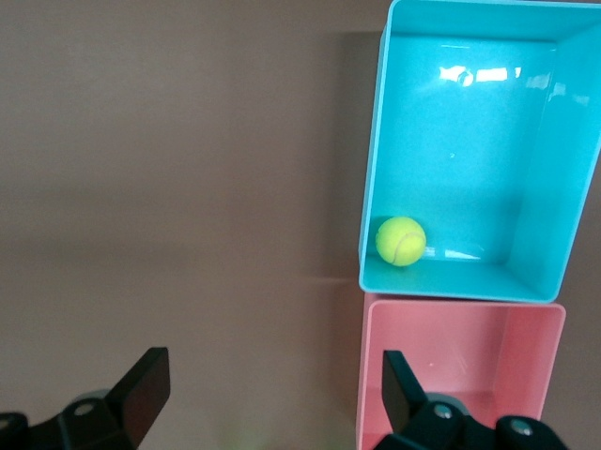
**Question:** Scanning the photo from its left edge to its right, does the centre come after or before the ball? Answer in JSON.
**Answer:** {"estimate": "before"}

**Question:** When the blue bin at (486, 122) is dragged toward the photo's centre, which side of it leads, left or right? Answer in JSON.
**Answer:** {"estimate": "left"}

